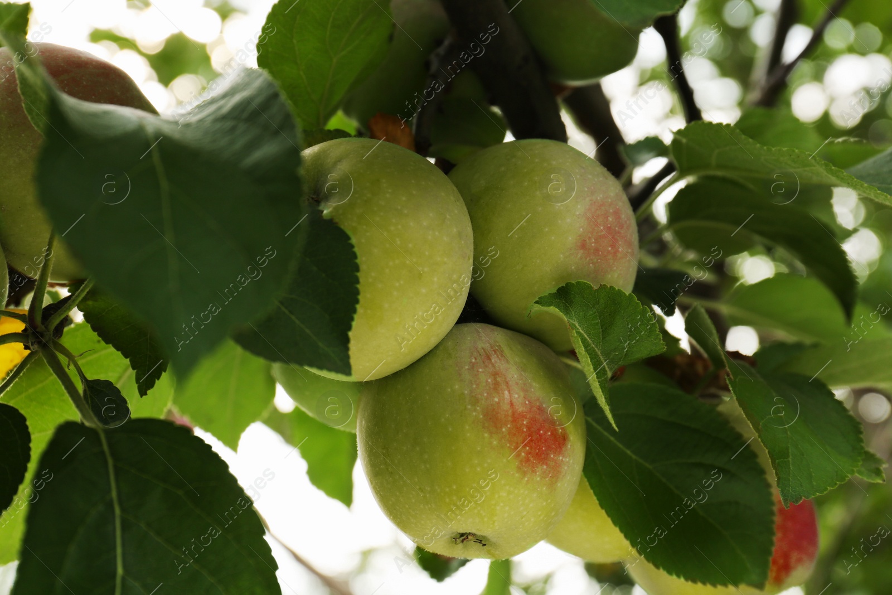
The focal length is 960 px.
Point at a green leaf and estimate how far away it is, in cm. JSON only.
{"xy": [179, 206], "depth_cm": 20.9}
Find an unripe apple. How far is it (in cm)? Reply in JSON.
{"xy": [394, 247], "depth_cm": 27.4}
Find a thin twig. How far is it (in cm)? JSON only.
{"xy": [677, 65], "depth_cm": 43.5}
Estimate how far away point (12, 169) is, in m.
0.29
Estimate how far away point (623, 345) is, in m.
0.29
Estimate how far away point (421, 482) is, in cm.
29.3
